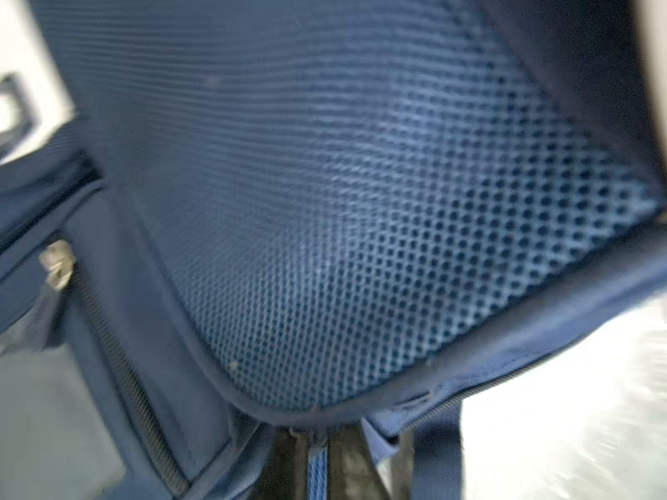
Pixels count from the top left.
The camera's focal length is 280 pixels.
Q1. What's the 3D distance point [577, 461] to point [613, 344]? Reply in plain English.
A1. approx 62 millimeters

Q2. What depth would a depth sensor at the camera report for point [504, 386]? Reply in plain English.
A2. 157 millimeters or so.

Q3. So how far is point [61, 235] from point [263, 478]? Reply in plain English.
A3. It's about 122 millimeters.

Q4. how far between point [504, 386] and point [101, 266]
Reply in plain English.
A4. They're about 201 millimeters apart.

Q5. How far from the camera would you say point [101, 266] is? Reply in plain English.
A5. 109 millimeters from the camera.

Q6. Point [577, 461] or point [263, 478]: which one is nearer the camera? Reply in plain English.
A6. Looks like point [263, 478].

